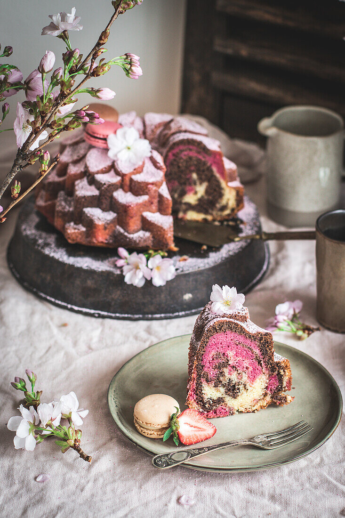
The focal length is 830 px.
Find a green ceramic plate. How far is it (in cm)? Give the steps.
Position in the image: (174, 382)
Edges: (108, 392), (338, 421)
Size in the image = sqrt((338 - 108)^2 + (421 - 392)^2) = 232 px
Physical size: about 21.0 cm
Depth = focal length * physical size / size in the image = 830 * 21.0 / 232 = 75.1 cm
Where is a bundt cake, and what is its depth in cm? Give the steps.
Position in the image: (138, 187)
Edges: (37, 198), (236, 169)
Size in the image = sqrt((236 - 37)^2 + (198 - 169)^2) = 201 px
Physical size: about 22.0 cm
Depth = focal length * physical size / size in the image = 830 * 22.0 / 201 = 90.8 cm
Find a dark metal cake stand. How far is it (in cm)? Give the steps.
Position in the image: (107, 282)
Edges: (9, 265), (262, 274)
Size in the image = sqrt((262 - 9)^2 + (274 - 265)^2) = 253 px
Physical size: about 27.2 cm
Depth = focal length * physical size / size in the image = 830 * 27.2 / 253 = 89.2 cm
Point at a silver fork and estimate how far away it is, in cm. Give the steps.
Position in the image: (256, 441)
Edges: (152, 461), (312, 428)
Size in the image = sqrt((312 - 152)^2 + (461 - 428)^2) = 163 px
Physical size: about 14.0 cm
Depth = focal length * physical size / size in the image = 830 * 14.0 / 163 = 71.3 cm
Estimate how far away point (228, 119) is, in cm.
130.7
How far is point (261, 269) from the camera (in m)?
0.97
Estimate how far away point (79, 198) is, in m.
0.89
